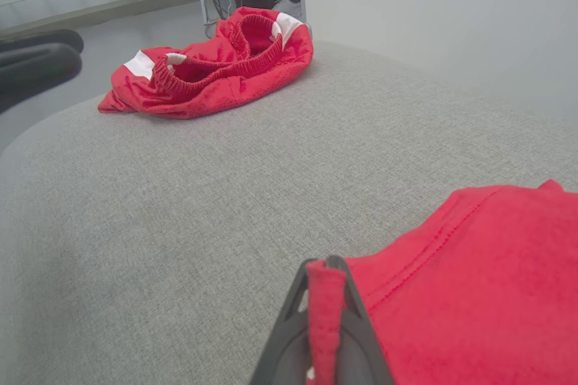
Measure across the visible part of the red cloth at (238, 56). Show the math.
Physical span ≈ 23.7 cm
Edges: (113, 111), (307, 27)
Span in the image = √((307 - 113)² + (111 - 27)²) = 211 px
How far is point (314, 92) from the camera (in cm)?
34.7
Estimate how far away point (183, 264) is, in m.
0.198
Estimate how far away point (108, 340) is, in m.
0.174
